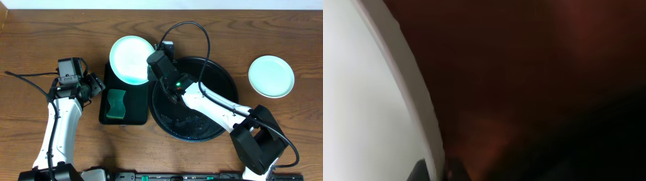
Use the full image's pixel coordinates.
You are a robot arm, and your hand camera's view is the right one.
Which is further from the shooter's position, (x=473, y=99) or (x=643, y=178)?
(x=473, y=99)

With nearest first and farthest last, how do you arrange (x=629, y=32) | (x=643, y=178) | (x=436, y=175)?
1. (x=436, y=175)
2. (x=643, y=178)
3. (x=629, y=32)

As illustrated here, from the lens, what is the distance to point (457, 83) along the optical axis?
24.7cm

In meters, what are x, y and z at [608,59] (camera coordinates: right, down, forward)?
(0.076, -0.020, 0.236)

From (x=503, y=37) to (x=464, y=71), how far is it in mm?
37

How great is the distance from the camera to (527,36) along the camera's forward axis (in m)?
0.25

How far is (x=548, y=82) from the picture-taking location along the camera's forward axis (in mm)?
237

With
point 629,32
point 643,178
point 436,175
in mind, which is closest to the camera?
point 436,175

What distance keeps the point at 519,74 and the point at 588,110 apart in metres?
0.05

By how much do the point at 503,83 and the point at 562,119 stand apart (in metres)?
0.04

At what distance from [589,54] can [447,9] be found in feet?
0.35

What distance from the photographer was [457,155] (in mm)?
230

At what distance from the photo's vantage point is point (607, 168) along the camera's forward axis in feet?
0.67

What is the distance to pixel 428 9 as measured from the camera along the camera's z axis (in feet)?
0.89

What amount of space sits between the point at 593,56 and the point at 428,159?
0.18 meters

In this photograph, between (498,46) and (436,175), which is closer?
(436,175)

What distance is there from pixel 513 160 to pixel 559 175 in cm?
2.9

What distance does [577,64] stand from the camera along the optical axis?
0.24 meters

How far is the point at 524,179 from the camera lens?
20.9cm

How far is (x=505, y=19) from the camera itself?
256 mm

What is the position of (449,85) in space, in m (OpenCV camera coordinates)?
(-0.024, -0.003, 0.247)

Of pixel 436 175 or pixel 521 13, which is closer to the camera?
pixel 436 175

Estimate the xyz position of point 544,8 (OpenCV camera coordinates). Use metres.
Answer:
(0.041, -0.058, 0.253)
